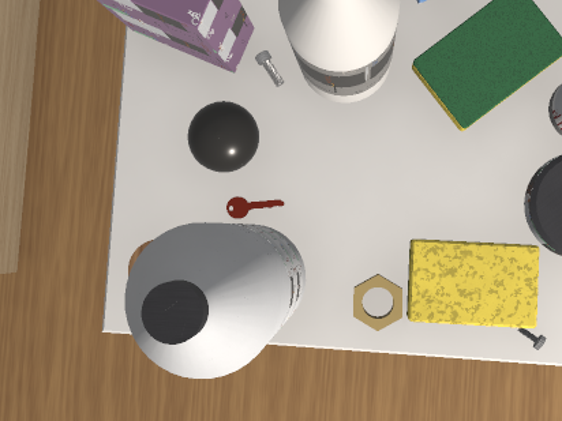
In the actual world, the point at (546, 29) is how far from the key at (247, 206), in m? Use a full sentence. Answer: Taking depth into account, the point at (546, 29) and the key at (247, 206) are 0.277 meters apart.
Between the point at (389, 369) and the point at (293, 264), how far is it, in m? Use a full sentence. Answer: Taking depth into account, the point at (293, 264) and the point at (389, 369) are 0.869 meters apart.
Identify whichever of the key at (247, 206) and the point at (389, 369) lies farther from the camera. Use a full sentence. Answer: Between the point at (389, 369) and the key at (247, 206), the one that lies farther from the camera is the point at (389, 369).
Checking: how far is the point at (143, 307) from my camera right now, in m? Use a full sentence. Answer: Measured from the camera, the point at (143, 307) is 0.445 meters away.
Tell me if the point at (293, 264) is beyond 0.5 meters from the camera. Yes or no? Answer: Yes
What's the distance from my viewpoint to the point at (516, 8), in m? Use a full sentence. Answer: From the lens, the point at (516, 8) is about 0.711 meters away.
